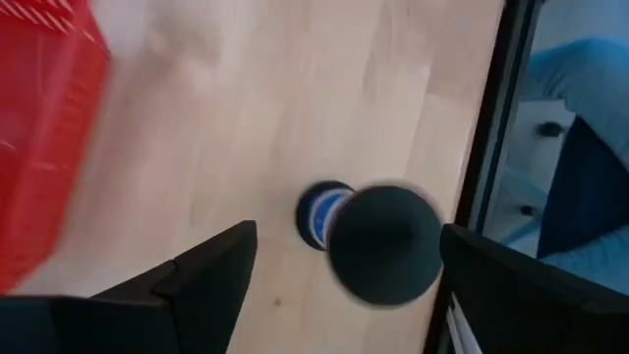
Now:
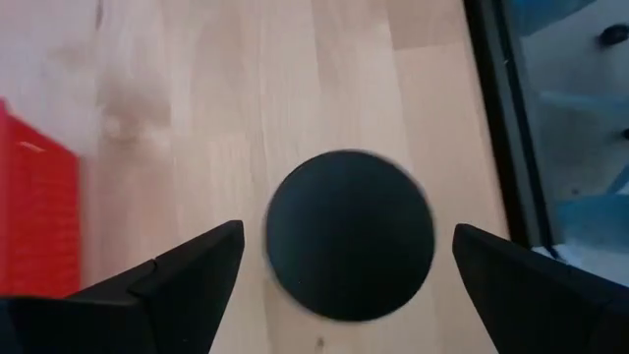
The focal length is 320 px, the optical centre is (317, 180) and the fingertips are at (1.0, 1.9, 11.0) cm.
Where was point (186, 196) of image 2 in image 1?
[208, 138]
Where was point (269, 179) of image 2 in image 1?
[289, 155]
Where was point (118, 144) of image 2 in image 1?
[157, 61]
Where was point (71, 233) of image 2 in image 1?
[81, 132]
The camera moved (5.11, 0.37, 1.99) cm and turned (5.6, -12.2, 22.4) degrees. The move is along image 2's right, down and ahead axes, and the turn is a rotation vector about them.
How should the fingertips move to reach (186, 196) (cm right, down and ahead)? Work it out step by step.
Same point in image 1: (208, 138)
Lens distortion: small
With the camera's turn undone = (208, 138) rotated by (-5.6, 12.2, -22.4) degrees = (277, 200)
Shift in x = 277 - 186 = 91 px
Pixels from centre = 277 - 317 = -40 px
Depth = (focal length · move right - pixels from centre · move ahead) / shift = (320 · 5.11 - (-40) · 1.99) / 91 = (1635.2 - (-79.6)) / 91 = 1714.8 / 91 = 18.8 cm
Right of the camera = (x - centre x) · depth / focal length = (186 - 317) · 18.8 / 320 = -7.7 cm
Down from the camera = (y - centre y) · depth / focal length = (196 - 180) · 18.8 / 320 = 0.9 cm
Offset = (right, down, depth) - fingertips = (-7.7, 0.9, 18.8) - (1.0, 1.9, 11.0) = (-8.7, -1.0, 7.8) cm
Between the fingers? no
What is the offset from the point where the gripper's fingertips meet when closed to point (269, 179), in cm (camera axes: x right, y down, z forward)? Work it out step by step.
Same point in image 1: (289, 155)
Lens distortion: small
With the camera's turn undone = (289, 155) rotated by (-5.6, 12.2, -22.4) degrees = (354, 185)
Shift in x = 354 - 269 = 85 px
Pixels from centre = 354 - 317 = 37 px
Depth = (focal length · move right - pixels from centre · move ahead) / shift = (320 · 5.11 - 37 · 1.99) / 85 = (1635.2 - 73.63) / 85 = 1561.57 / 85 = 18.4 cm
Right of the camera = (x - centre x) · depth / focal length = (269 - 317) · 18.4 / 320 = -2.8 cm
Down from the camera = (y - centre y) · depth / focal length = (179 - 180) · 18.4 / 320 = -0.1 cm
Offset = (right, down, depth) - fingertips = (-2.8, -0.1, 18.4) - (1.0, 1.9, 11.0) = (-3.8, -2.0, 7.4) cm
Between the fingers? no
